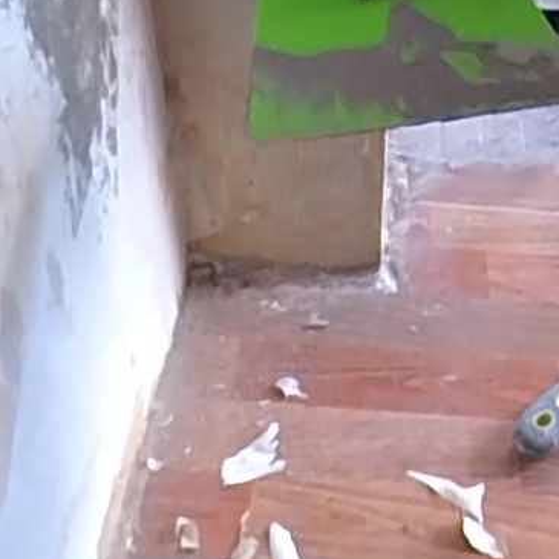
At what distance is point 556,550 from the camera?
0.511m

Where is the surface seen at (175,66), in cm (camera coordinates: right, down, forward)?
(-6.7, -13.8, 58.0)

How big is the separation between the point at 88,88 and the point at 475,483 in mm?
325

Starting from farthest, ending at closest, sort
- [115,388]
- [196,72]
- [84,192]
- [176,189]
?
[176,189], [196,72], [115,388], [84,192]

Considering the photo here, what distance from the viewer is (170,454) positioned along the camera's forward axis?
57.2 centimetres

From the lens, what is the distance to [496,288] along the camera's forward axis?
2.216 ft

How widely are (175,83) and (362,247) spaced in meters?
0.188

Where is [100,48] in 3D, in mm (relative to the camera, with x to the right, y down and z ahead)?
(-90, -116, 454)

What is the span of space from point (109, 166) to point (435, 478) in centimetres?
27.2

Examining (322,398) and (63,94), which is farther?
(322,398)

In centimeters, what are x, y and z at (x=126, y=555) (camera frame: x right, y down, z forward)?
(-8.7, 15.9, 51.9)

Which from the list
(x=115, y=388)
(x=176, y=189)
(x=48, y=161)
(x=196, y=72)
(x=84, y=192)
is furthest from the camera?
(x=176, y=189)

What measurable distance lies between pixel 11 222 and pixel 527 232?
1.574ft

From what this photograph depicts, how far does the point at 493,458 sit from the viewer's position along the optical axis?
1.832ft

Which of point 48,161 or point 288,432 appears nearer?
point 48,161

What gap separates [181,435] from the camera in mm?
581

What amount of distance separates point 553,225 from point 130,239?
37.9 centimetres

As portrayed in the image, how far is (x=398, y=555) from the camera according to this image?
0.512 m

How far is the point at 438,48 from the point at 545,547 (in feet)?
1.045

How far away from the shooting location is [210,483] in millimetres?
554

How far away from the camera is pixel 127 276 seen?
0.516m

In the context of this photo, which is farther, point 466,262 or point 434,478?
point 466,262

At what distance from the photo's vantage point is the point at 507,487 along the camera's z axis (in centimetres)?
54.2
